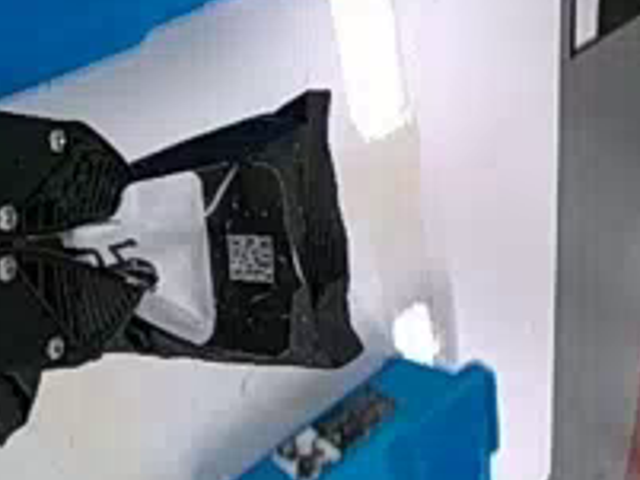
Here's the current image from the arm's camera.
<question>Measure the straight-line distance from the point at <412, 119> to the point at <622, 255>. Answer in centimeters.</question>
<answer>I'd say 244.7 cm.</answer>
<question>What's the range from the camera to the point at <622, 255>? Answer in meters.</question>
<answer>The camera is 2.621 m from the point at <622, 255>.</answer>
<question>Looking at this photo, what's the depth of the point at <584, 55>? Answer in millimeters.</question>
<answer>Somewhere near 1909 mm.</answer>
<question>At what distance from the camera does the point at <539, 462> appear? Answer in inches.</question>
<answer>It's about 32.7 in away.</answer>
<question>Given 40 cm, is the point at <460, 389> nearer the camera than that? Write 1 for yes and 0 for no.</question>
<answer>0</answer>
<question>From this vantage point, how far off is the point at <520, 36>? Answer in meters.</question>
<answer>It's about 0.485 m away.</answer>
